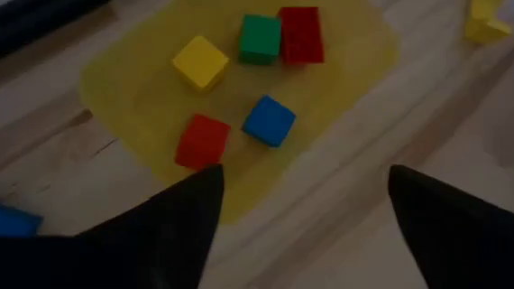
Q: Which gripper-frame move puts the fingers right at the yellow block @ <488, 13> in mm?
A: 201 mm right, 65 mm up, 226 mm forward
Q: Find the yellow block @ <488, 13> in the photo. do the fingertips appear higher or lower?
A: lower
